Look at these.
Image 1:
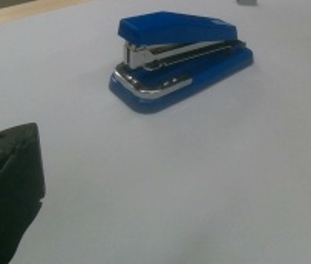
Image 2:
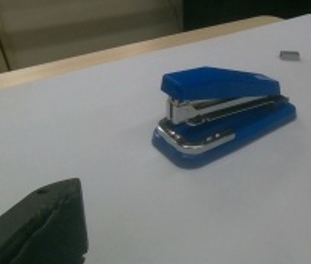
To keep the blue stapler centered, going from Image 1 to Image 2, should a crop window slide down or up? down
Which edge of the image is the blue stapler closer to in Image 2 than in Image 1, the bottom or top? bottom
